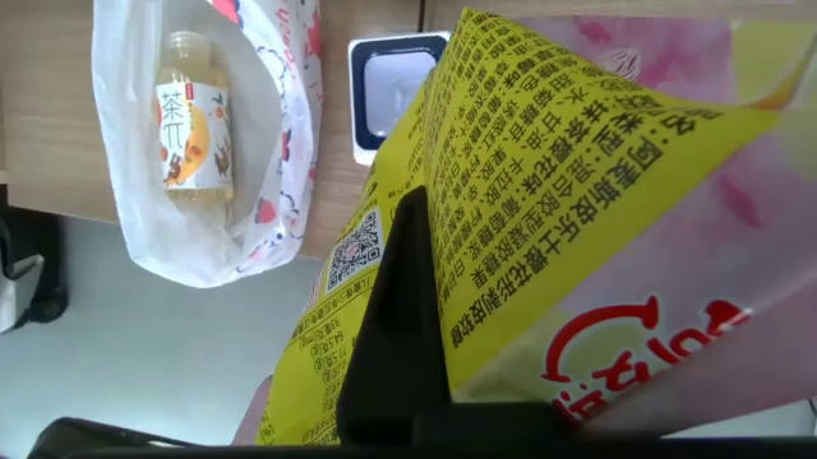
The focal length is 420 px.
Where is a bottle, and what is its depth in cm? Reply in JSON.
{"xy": [192, 78], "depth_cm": 42.6}
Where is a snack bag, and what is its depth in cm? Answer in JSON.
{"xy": [603, 242], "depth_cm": 5.7}
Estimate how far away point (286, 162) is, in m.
0.379
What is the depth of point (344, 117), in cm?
43.4
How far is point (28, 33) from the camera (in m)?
0.567
